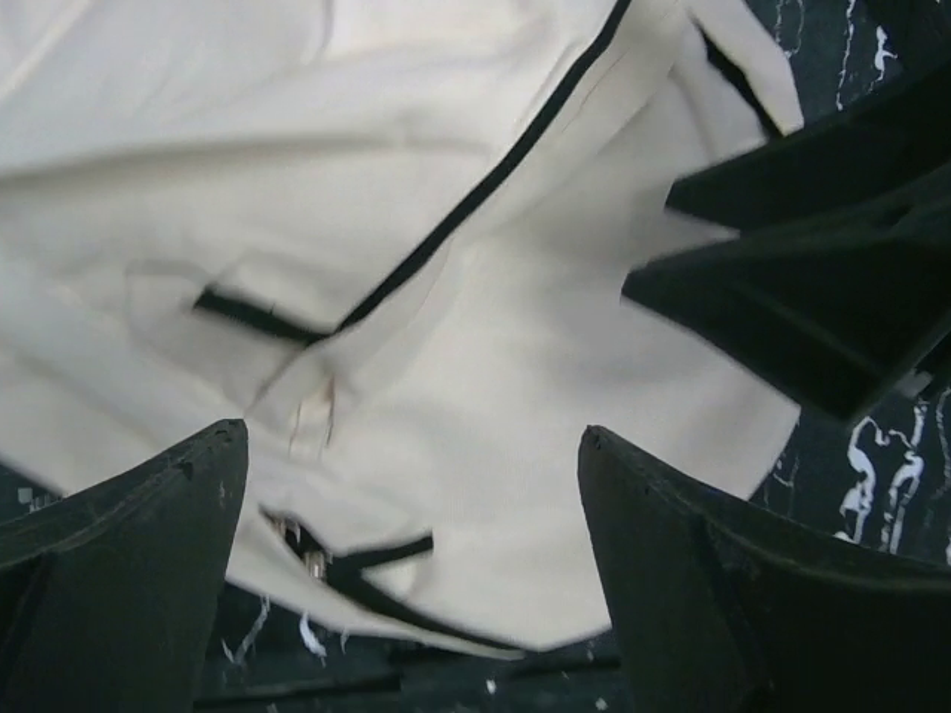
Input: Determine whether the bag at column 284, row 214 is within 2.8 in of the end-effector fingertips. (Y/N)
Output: N
